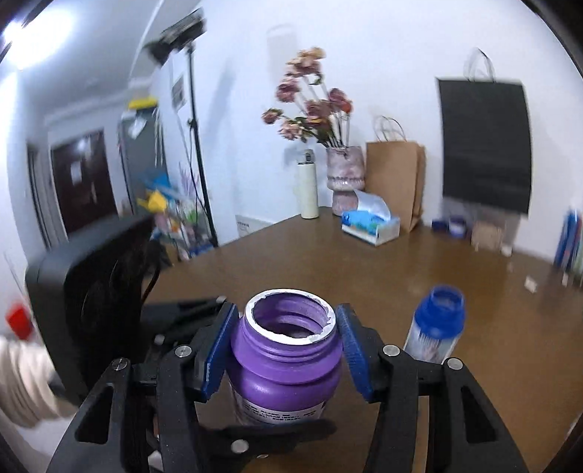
- distance from camera to pixel (x=159, y=312): 14.1 cm.
- distance from camera to the purple cup located at (x=286, y=351): 8.2 cm.
- distance from camera to pixel (x=397, y=275): 41.1 cm.
- distance from camera to pixel (x=339, y=181): 72.1 cm.
- distance from camera to pixel (x=211, y=176): 161.0 cm.
- distance from camera to pixel (x=330, y=109): 59.3 cm.
- camera-to-pixel (x=175, y=303) distance: 15.7 cm.
- pixel (x=147, y=262) distance from viewpoint: 11.7 cm.
